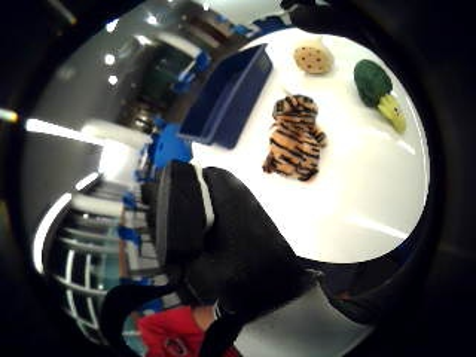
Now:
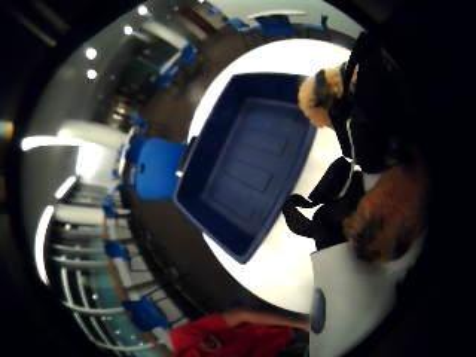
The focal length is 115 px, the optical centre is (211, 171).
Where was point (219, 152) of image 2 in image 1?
[212, 107]
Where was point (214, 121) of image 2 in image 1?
[207, 85]
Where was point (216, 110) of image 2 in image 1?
[207, 79]
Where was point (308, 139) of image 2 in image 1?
[248, 62]
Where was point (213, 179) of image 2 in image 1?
[207, 125]
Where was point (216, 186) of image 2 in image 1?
[209, 128]
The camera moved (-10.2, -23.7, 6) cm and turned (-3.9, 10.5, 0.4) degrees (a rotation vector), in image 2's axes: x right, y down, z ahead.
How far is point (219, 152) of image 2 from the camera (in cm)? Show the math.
Match in image 1: (212, 107)
Lens distortion: too large to triangulate
Estimated depth: about 35.6 cm
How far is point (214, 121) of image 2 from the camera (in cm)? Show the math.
Match in image 1: (207, 85)
Lens distortion: too large to triangulate
Estimated depth: about 31.1 cm
